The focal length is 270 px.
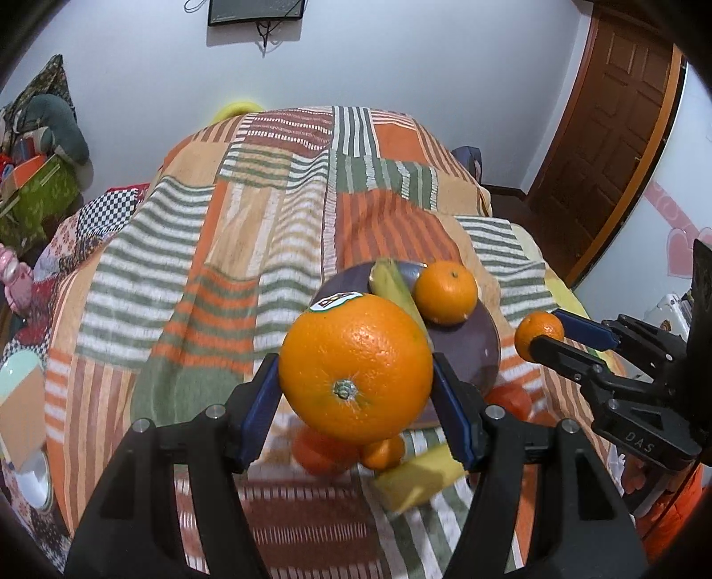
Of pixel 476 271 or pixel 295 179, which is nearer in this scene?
pixel 476 271

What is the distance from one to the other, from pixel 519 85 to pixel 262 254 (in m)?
1.895

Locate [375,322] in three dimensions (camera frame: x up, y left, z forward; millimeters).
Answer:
(-12, -6, 93)

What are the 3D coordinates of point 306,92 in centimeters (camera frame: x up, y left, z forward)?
(89.2, 23.3, 101.1)

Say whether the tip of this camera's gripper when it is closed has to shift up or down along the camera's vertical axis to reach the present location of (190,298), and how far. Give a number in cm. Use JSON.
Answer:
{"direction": "up", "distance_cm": 2.4}

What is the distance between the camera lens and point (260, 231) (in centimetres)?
34.4

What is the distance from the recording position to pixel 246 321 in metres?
0.255

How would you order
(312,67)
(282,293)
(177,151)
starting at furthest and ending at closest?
1. (312,67)
2. (177,151)
3. (282,293)

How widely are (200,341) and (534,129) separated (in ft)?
7.420

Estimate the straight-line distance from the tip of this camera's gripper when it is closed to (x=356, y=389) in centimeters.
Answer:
4.4

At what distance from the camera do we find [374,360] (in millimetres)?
87

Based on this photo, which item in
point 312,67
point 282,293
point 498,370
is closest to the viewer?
point 498,370

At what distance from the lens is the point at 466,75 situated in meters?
1.083

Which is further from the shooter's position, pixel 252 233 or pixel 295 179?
pixel 295 179

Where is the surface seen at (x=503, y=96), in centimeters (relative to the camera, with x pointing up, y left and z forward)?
(118.9, -91.2, 121.2)

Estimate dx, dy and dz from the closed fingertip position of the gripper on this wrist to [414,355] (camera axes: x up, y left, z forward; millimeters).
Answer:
(11, -21, -37)

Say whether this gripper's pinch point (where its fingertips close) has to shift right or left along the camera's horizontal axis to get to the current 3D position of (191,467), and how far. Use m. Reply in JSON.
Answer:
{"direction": "left", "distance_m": 0.041}

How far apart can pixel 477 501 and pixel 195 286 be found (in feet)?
0.919

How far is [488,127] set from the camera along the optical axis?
1.392 meters

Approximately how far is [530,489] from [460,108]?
5.552 feet

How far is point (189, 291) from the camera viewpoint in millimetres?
236

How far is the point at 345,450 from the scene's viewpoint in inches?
6.18

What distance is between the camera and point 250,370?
0.730 feet

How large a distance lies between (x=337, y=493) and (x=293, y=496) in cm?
3.2

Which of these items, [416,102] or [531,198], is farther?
[531,198]

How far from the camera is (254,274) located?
29.3 centimetres

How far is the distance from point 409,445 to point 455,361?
0.315 ft
